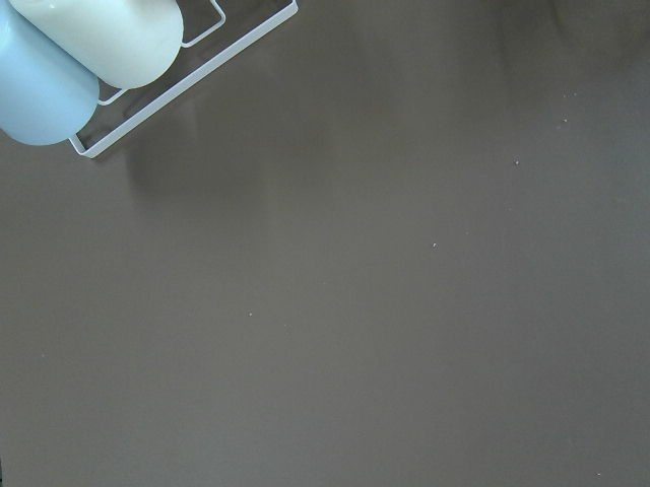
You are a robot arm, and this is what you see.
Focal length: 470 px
pixel (78, 425) depth from viewpoint (cm): 42
pixel (629, 275) to pixel (618, 20) straight line (cm): 20
pixel (629, 275) distance to camera (cm): 36
